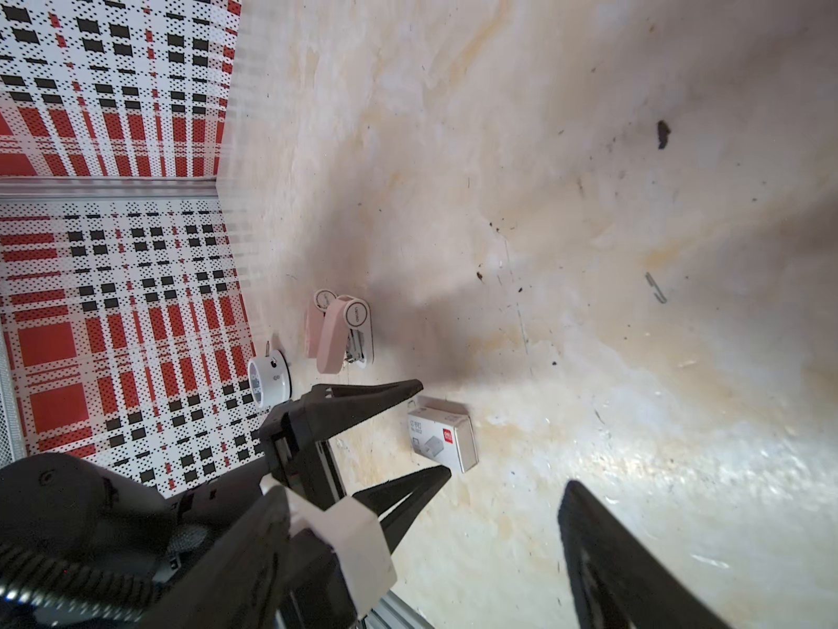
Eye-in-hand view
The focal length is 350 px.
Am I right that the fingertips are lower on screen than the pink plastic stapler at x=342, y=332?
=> yes
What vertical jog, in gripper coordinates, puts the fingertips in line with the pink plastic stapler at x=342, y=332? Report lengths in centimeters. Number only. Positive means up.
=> -7.1
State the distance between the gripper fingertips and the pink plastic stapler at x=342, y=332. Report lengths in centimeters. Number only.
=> 22.9
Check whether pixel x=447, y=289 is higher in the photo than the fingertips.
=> yes
